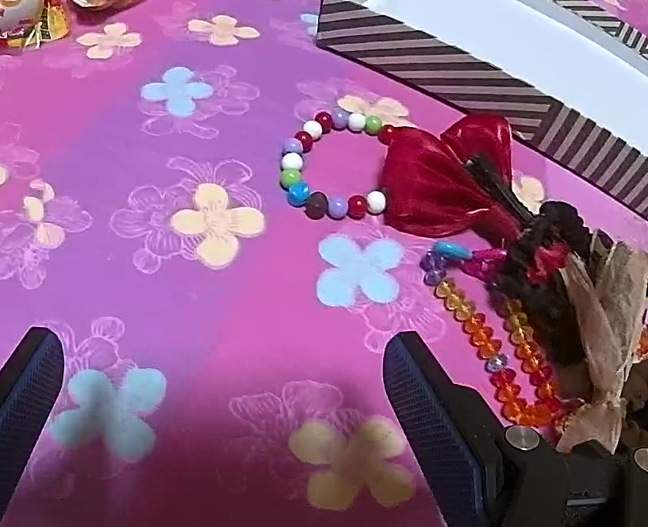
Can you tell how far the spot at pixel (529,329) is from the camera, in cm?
about 19 cm
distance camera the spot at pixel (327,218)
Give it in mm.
about 213 mm
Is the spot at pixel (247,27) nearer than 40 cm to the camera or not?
yes
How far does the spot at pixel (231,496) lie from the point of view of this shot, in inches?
about 6 in
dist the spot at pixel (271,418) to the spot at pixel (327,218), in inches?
about 4 in
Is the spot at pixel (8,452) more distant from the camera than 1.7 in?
yes
